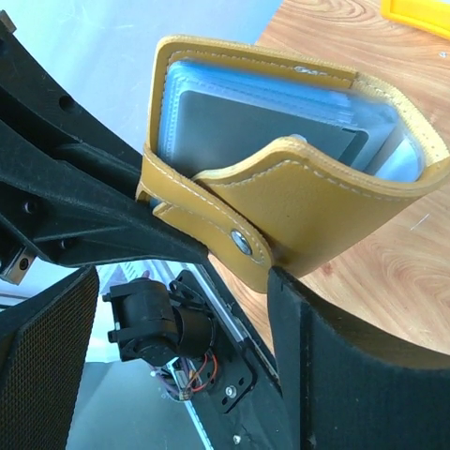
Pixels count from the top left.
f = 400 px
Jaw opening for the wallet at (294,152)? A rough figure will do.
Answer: About 81 mm.
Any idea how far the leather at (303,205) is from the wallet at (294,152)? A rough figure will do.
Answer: Estimated: 19 mm.
